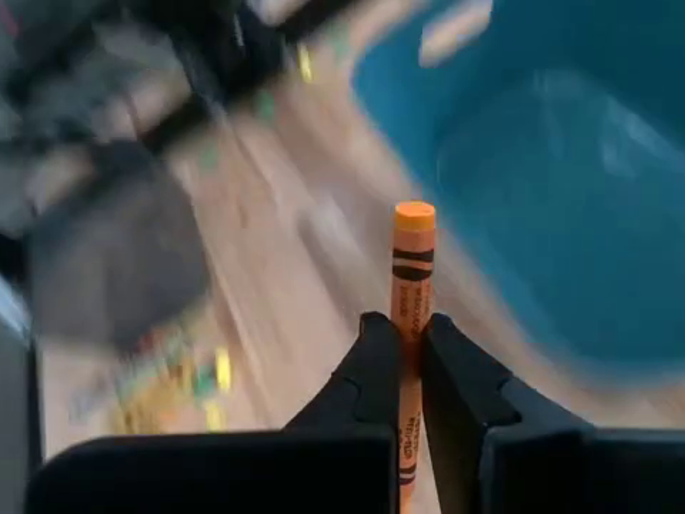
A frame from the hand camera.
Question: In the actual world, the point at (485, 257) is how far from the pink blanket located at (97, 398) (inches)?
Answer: Pink blanket not found

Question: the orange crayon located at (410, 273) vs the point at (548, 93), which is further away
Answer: The point at (548, 93)

